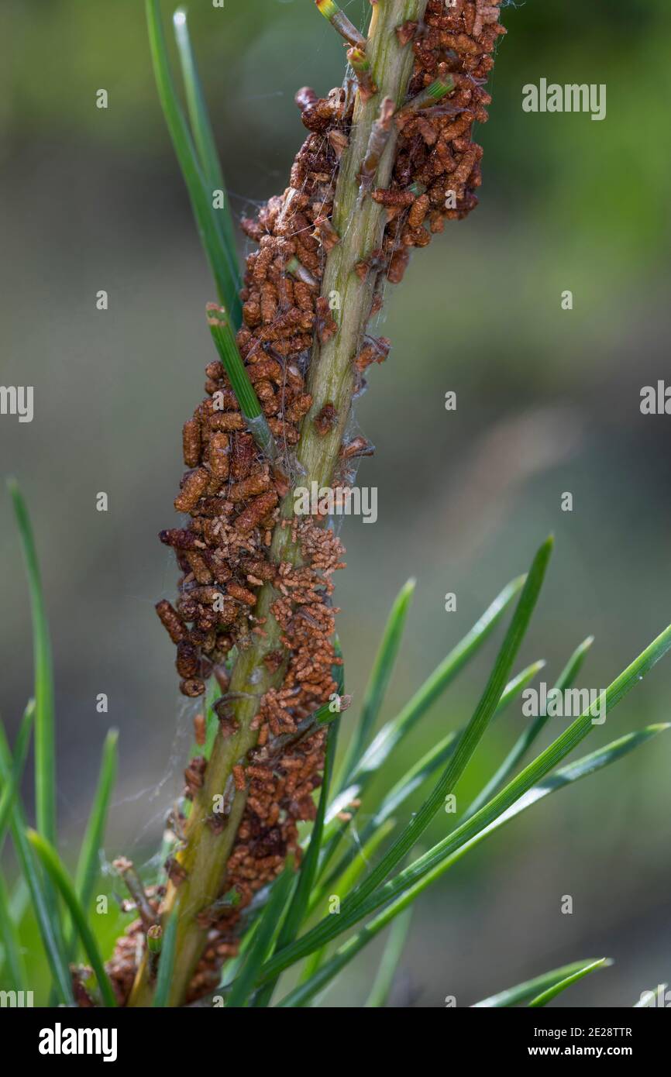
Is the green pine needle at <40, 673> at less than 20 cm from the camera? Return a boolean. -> True
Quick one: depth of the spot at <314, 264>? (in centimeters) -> 9.9 cm.
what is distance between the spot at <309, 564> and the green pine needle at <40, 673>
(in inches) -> 1.1 in.
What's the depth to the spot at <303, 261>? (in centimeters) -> 9.9 cm.
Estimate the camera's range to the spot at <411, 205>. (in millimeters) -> 98 mm.
